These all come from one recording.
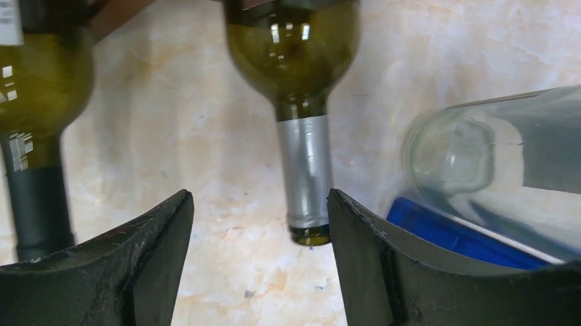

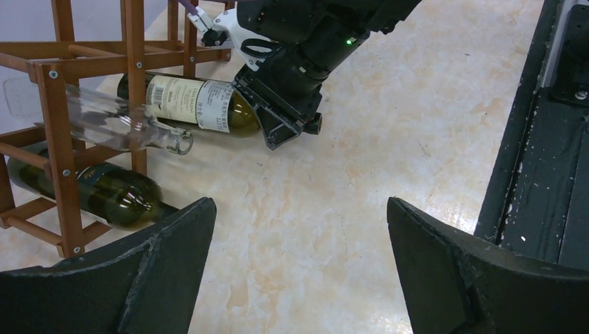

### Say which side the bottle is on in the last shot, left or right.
Left

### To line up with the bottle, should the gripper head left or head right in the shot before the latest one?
Left

